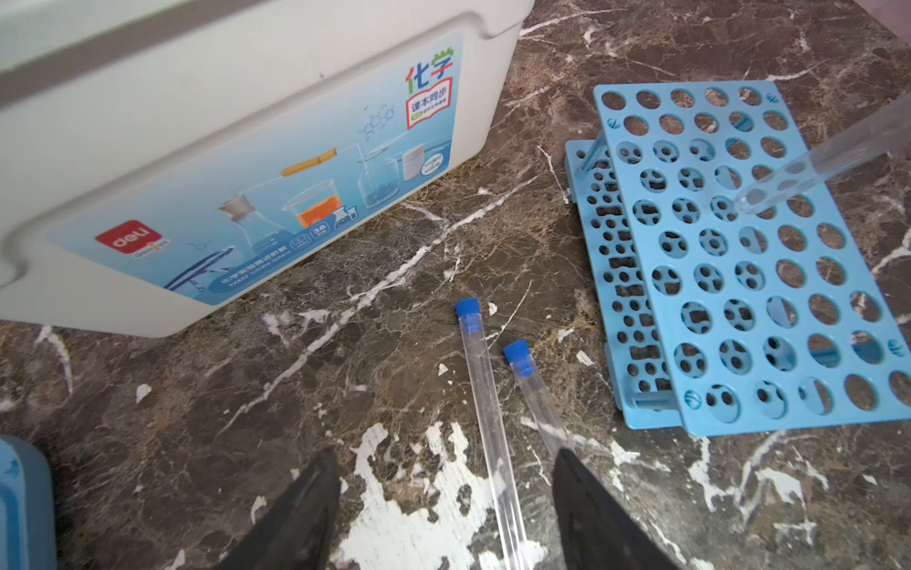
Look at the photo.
What advance is still needed to bring the fingertips level with the blue perforated rack at x=751, y=295?
Approximately 3.4 inches.
left or right to line up w/ the blue perforated rack at x=751, y=295?
Right.
